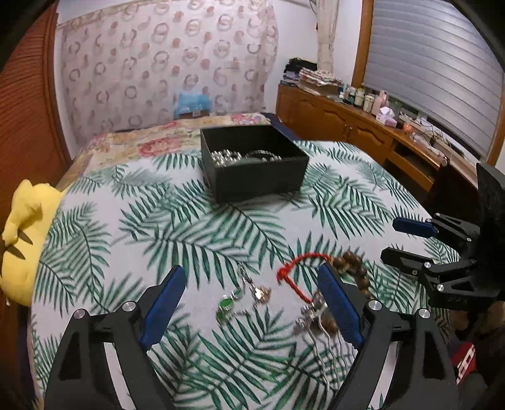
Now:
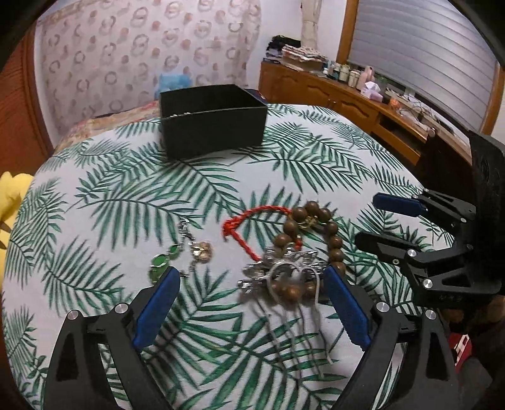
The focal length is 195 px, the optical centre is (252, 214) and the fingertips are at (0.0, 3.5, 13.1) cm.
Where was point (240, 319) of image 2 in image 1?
[294, 347]
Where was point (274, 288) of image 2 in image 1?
[322, 322]
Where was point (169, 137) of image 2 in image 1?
[219, 183]
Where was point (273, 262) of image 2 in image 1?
[321, 303]
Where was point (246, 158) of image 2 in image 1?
[288, 204]
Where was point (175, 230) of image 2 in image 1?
[236, 275]
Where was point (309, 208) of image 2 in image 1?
[346, 257]
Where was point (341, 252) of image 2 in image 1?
[368, 291]
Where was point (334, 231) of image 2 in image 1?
[364, 274]
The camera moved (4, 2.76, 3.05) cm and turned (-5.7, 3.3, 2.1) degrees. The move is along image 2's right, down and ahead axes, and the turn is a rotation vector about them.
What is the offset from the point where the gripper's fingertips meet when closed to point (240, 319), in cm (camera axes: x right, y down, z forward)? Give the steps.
Same point in image 1: (294, 347)
Lens distortion: too large to triangulate
Depth ≈ 11.8 cm
Right of the camera ≈ -0.8 cm
Down from the camera ≈ 7.1 cm
From the fingertips = (right, down, depth) - fingertips = (-0.8, 7.1, 11.8) - (0.0, 3.5, 13.1) = (-0.8, 3.6, -1.3) cm
Is that point where the fingertips would close? no
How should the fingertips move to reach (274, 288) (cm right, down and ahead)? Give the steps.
Same point in image 1: (322, 322)
Lens distortion: too large to triangulate
Depth ≈ 12.2 cm
Right of the camera ≈ 1.5 cm
Down from the camera ≈ 4.9 cm
From the fingertips = (right, down, depth) - fingertips = (1.5, 4.9, 12.2) - (0.0, 3.5, 13.1) = (1.5, 1.4, -0.9) cm
Is that point where the fingertips would close? maybe
